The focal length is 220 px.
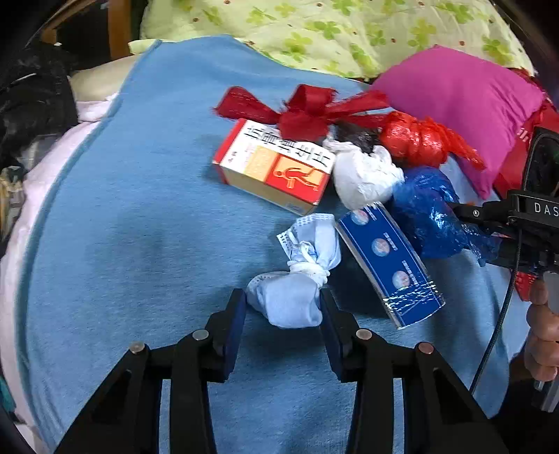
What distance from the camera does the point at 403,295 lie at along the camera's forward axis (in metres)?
0.106

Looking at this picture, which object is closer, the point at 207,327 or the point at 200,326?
the point at 207,327

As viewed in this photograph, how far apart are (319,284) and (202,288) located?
0.077 meters

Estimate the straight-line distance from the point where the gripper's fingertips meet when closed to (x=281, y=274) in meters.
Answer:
0.013

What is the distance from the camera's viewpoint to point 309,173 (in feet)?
0.489

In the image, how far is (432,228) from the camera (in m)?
0.112

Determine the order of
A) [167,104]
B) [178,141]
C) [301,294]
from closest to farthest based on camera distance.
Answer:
[301,294] → [178,141] → [167,104]

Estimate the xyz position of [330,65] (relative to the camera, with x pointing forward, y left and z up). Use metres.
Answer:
(0.543, -0.178, 0.598)

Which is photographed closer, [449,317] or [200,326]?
[200,326]

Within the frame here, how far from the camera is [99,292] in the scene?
0.118 m

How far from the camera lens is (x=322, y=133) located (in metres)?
0.152

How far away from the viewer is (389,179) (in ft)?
0.454

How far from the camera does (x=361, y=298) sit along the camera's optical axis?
0.145m

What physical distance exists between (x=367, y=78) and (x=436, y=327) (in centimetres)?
85.0

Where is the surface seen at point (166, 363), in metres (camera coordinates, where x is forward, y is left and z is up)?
(0.064, 0.043, -0.048)

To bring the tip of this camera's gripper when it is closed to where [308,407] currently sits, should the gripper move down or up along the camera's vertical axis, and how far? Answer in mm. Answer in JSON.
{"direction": "down", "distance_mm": 71}

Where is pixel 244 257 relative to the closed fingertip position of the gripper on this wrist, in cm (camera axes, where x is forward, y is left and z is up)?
(2.1, 2.4, 2.1)

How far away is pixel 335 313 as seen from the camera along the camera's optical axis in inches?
3.63

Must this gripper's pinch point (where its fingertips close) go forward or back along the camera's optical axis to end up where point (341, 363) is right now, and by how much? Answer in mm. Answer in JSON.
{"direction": "back", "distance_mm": 62}

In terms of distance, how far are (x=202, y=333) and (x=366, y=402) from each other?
2.59 inches

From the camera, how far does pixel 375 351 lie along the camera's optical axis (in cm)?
6.6

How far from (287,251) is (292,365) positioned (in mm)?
75

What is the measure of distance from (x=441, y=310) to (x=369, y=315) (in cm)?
8.5

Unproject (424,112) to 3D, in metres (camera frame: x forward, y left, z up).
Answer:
(0.308, -0.299, 0.259)

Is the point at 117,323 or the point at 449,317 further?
the point at 449,317

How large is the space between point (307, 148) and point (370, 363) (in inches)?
5.67

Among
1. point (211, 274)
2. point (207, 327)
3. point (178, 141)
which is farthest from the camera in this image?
point (178, 141)
